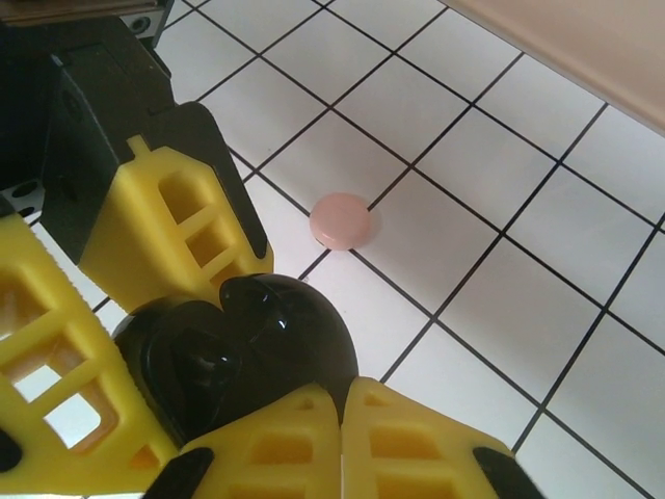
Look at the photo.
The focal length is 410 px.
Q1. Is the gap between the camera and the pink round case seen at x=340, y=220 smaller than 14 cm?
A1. Nope.

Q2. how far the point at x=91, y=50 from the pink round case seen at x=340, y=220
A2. 26.0 cm.

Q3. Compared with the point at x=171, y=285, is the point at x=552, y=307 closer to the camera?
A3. Nope.

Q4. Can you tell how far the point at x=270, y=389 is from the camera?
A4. 8.8 cm.

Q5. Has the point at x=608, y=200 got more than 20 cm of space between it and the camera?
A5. Yep.

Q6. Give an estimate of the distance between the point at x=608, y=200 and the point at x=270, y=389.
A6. 39.3 cm.

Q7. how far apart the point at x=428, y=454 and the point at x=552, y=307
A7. 30.5 cm.

